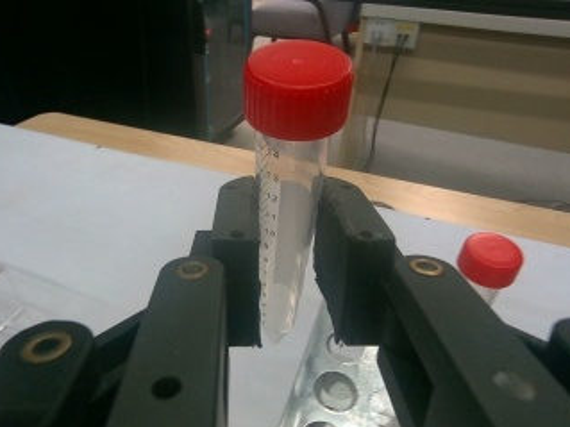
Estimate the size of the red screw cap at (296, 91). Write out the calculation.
Physical size ≈ 1.9 cm
Endpoints: (245, 91), (351, 91)
Size in pixels = 351 − 245 = 106 px
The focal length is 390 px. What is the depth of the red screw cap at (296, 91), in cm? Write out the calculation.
Distance from the camera = focal length × physical size ÷ size in pixels = 390 × 1.9 ÷ 106 = 7.0 cm
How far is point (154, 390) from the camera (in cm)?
5.0
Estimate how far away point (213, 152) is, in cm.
52.8
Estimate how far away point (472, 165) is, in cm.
188.9
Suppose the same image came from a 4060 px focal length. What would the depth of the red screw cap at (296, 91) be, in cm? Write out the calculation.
Distance from the camera = focal length × physical size ÷ size in pixels = 4060 × 1.9 ÷ 106 = 72.8 cm
